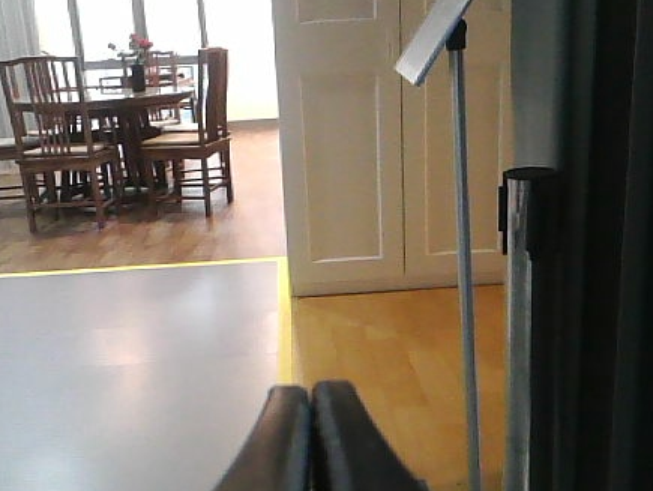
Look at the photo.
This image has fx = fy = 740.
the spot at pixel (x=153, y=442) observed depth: 2.02 m
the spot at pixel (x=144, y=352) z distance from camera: 2.58 m
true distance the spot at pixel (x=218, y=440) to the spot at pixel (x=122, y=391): 0.46 m
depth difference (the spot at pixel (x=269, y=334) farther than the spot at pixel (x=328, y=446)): 2.57 m
